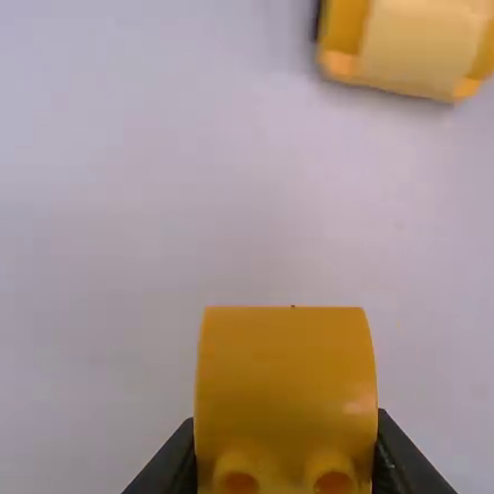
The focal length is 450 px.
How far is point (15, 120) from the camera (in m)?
0.161
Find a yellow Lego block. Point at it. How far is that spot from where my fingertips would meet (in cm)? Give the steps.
Where the fingertips would meet: pixel (281, 438), depth ≈ 9.5 cm
Yellow Lego block: pixel (286, 404), depth ≈ 7.8 cm
Forward = object depth − fingertip depth = 7.8 − 9.5 = -1.7 cm
Right of the fingertips ≈ 0.1 cm
Down from the fingertips ≈ -1.2 cm
Straight-line distance = √(forward² + right² + down²) = √((-1.7)² + 0.1² + (-1.2)²) = 2.1 cm
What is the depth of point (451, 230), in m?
0.170
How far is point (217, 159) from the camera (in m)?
0.165
